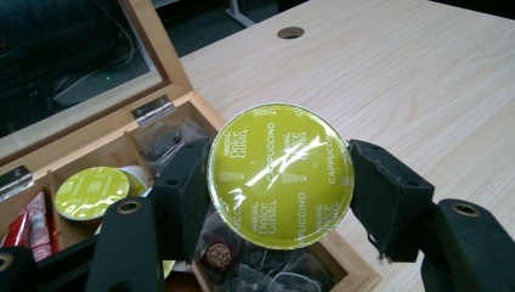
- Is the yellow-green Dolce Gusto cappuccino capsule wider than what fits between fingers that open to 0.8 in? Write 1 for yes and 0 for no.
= 1
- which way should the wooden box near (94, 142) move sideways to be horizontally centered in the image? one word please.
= right
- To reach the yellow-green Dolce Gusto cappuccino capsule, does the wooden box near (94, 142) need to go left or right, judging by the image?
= right
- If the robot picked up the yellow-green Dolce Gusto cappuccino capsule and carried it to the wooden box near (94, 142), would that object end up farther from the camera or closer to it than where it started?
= farther
